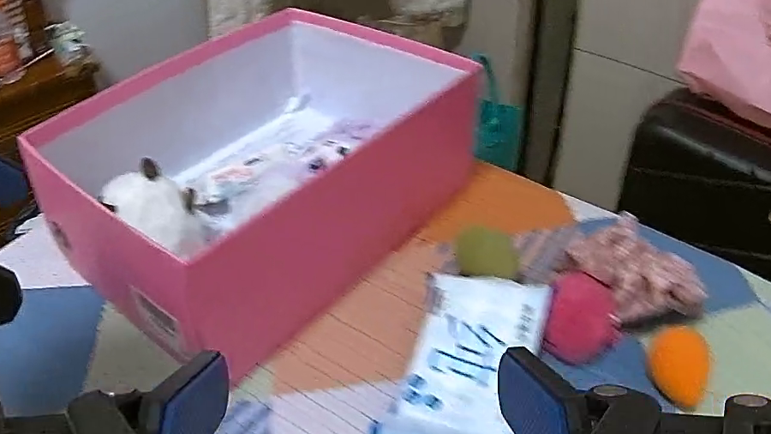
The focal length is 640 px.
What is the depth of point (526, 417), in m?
0.118
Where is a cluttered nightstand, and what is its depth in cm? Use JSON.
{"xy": [14, 93], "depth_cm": 104.8}
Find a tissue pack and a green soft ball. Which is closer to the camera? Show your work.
Tissue pack: at (470, 361), depth ≈ 35.4 cm
Green soft ball: at (487, 252), depth ≈ 41.7 cm
Comparison: 35.4 < 41.7
Closer to the camera: tissue pack
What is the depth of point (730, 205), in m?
0.827
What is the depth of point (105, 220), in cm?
33.6
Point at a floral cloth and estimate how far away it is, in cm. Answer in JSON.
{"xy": [632, 268], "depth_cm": 37.2}
